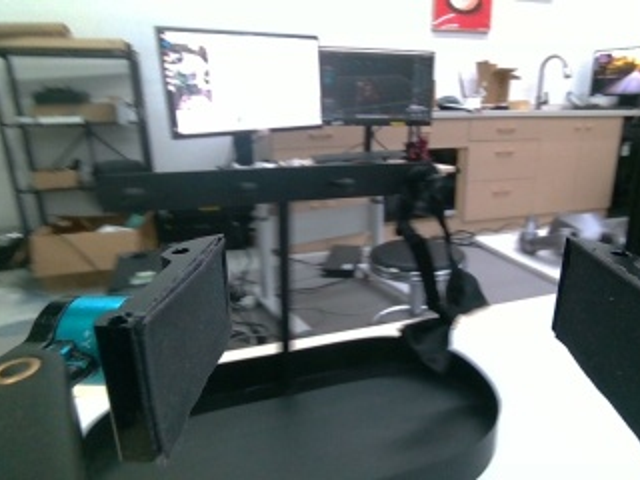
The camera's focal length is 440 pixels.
**Question:** Depth estimate for the crossbar seen at (269,181), please. In metres, please.
**Answer:** 0.31 m

